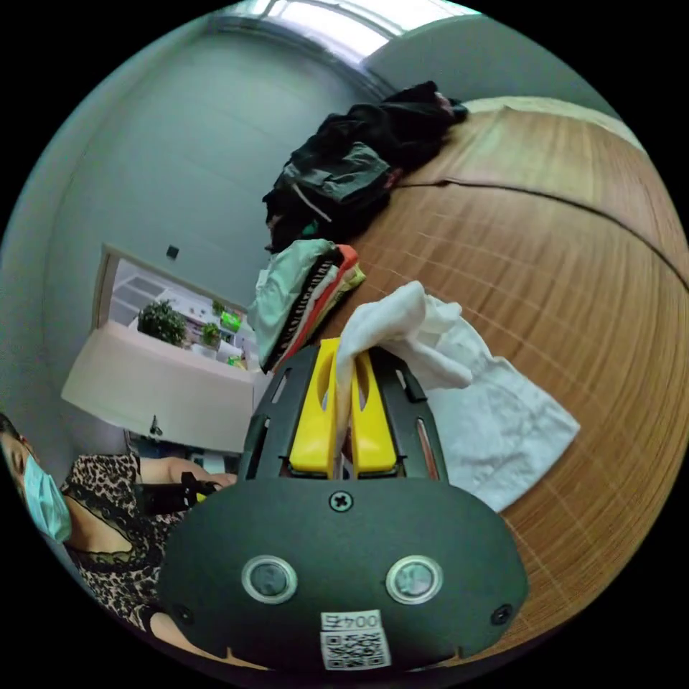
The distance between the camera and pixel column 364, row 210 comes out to 61 cm.
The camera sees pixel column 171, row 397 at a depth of 163 cm.
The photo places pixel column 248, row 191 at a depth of 136 cm.
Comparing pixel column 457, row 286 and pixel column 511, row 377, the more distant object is pixel column 457, row 286.
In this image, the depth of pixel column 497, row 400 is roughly 23 cm.
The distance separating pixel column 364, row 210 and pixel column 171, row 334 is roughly 306 cm.
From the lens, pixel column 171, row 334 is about 221 cm away.
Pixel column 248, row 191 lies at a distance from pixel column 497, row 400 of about 220 cm.
